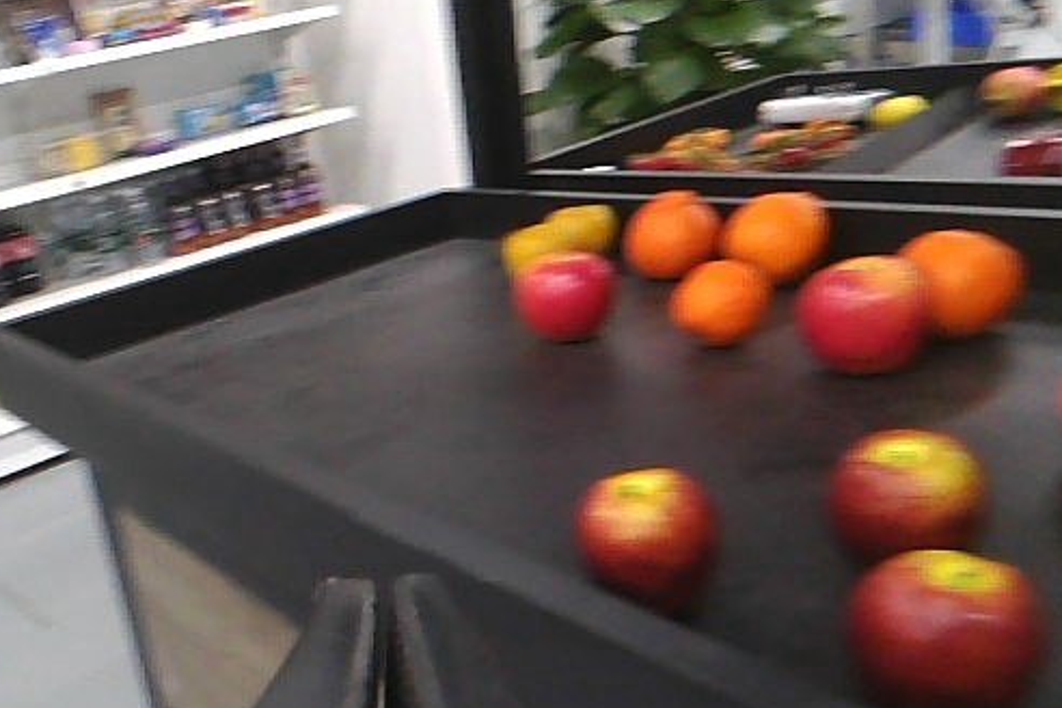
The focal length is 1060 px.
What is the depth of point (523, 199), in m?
1.45
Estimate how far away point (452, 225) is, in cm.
157.4
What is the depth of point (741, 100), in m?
1.92
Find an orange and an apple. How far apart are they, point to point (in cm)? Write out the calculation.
Orange: at (976, 273), depth ≈ 84.3 cm
Apple: at (948, 624), depth ≈ 42.9 cm
Difference across the image ≈ 30.6 cm
Depth difference = 84.3 - 42.9 = 41.4 cm
Total distance = sqrt(difference across the image^2 + depth difference^2) = sqrt(30.6^2 + 41.4^2) = 51.5 cm
